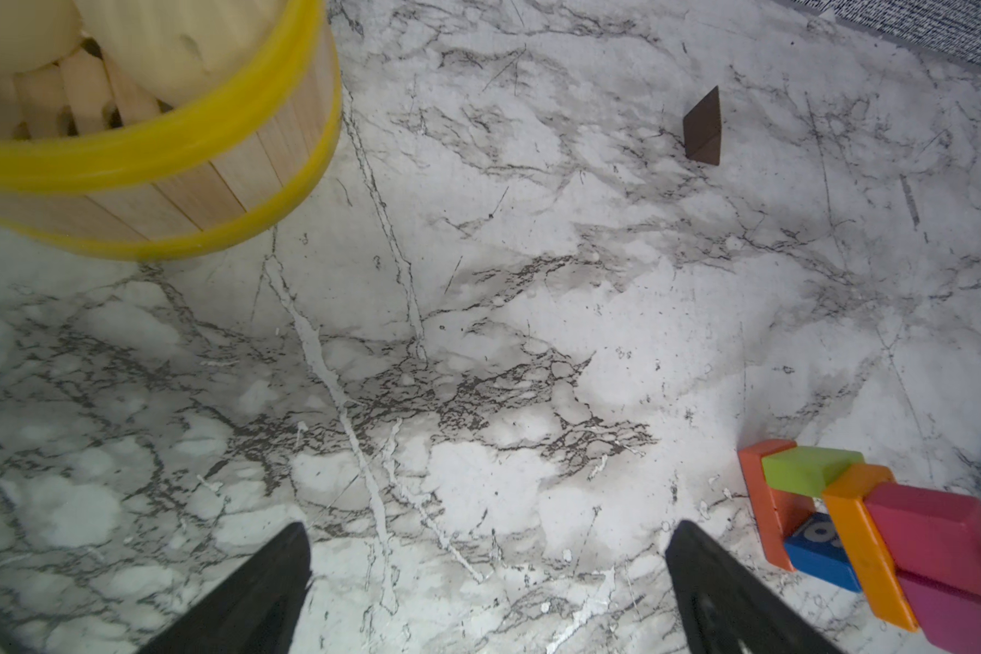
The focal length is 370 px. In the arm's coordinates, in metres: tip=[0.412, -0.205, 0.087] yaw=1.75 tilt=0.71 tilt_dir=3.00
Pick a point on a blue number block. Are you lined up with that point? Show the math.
Blue number block: pixel (818, 557)
Spot straight below the gripper: (436, 487)
Error right in the image ≈ 0.186 m
Error up in the image ≈ -0.035 m
Image right, in the arm's axes = (cos(yaw), sin(yaw)) = (cos(1.75), sin(1.75)) = (-0.178, 0.984)
Image up, in the arm's axes = (-sin(yaw), cos(yaw)) = (-0.984, -0.178)
Move = error right × image right + error up × image up = 0.186 × (-0.178, 0.984) + (-0.035) × (-0.984, -0.178) = (0.001, 0.189) m
Target = tip + move = (0.412, -0.205) + (0.001, 0.189) = (0.413, -0.016) m
Length of the move = √(0.001² + 0.189²) = 0.189 m
Lined up (within 0.02 m)? 0.189 ≥ 0.02, so no
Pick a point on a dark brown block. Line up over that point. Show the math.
Dark brown block: pixel (702, 123)
Spot straight below the gripper: (436, 487)
Error right in the image ≈ 0.161 m
Error up in the image ≈ 0.200 m
Image right, in the arm's axes = (cos(yaw), sin(yaw)) = (cos(1.75), sin(1.75)) = (-0.178, 0.984)
Image up, in the arm's axes = (-sin(yaw), cos(yaw)) = (-0.984, -0.178)
Move = error right × image right + error up × image up = 0.161 × (-0.178, 0.984) + 0.200 × (-0.984, -0.178) = (-0.225, 0.123) m
Target = tip + move = (0.412, -0.205) + (-0.225, 0.123) = (0.187, -0.082) m
Length of the move = √((-0.225)² + 0.123²) = 0.256 m
Already lined up (within 0.02 m)? 0.256 ≥ 0.02, so no
